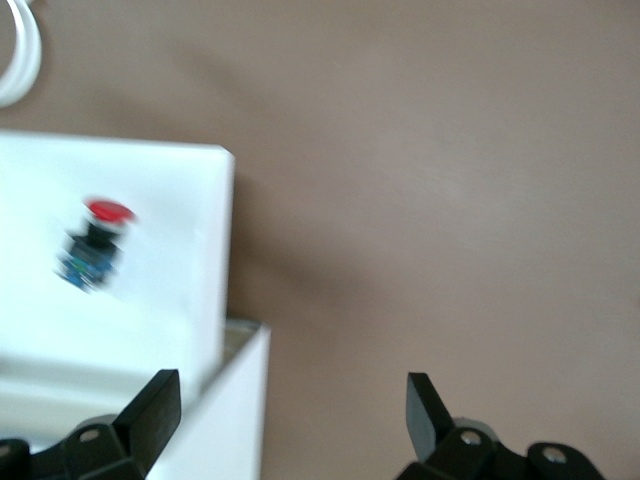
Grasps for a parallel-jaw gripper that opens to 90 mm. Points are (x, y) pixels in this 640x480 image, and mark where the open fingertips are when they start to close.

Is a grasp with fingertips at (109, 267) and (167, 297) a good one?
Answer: No

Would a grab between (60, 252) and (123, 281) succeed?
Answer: Yes

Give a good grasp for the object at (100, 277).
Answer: [[68, 233], [125, 261]]

